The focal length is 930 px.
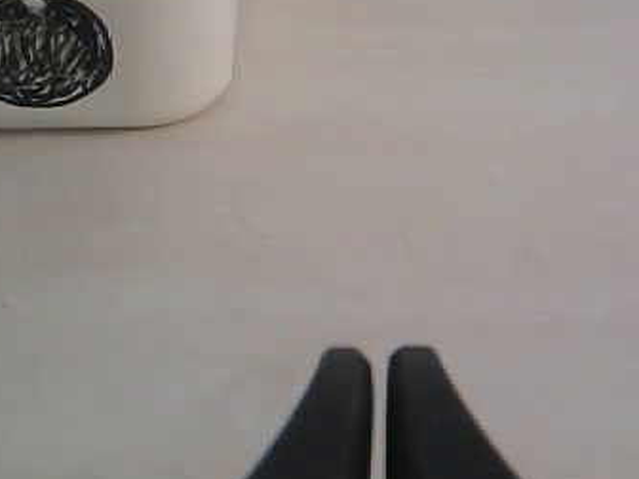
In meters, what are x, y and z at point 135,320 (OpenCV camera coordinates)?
(-0.072, 0.031, 0.382)

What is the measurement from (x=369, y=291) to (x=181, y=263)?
3.22 inches

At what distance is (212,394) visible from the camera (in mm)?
353

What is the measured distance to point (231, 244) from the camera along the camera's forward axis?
0.416 m

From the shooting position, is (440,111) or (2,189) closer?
(2,189)

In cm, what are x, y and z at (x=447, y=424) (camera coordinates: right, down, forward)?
(1.3, 1.9, 9.6)

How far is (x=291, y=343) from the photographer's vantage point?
1.215 ft

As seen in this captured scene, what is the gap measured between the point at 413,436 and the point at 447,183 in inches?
14.23

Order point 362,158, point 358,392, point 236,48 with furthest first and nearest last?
point 236,48 → point 362,158 → point 358,392

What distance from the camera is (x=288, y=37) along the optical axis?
0.562m

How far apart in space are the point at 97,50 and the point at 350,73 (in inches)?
5.83

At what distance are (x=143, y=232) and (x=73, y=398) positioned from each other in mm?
93

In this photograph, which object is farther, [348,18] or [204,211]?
[348,18]

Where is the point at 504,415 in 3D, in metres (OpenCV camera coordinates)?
(0.067, 0.064, 0.342)

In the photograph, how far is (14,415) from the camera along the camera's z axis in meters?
0.348

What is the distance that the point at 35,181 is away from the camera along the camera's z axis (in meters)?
0.453

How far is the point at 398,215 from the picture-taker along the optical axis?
0.430m

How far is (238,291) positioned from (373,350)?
0.210ft

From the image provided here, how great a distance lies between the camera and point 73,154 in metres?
0.469

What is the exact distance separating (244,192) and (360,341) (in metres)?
0.109

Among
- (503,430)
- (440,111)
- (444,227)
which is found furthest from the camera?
(440,111)

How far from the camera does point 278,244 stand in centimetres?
41.5

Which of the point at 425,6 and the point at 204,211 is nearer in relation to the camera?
the point at 204,211
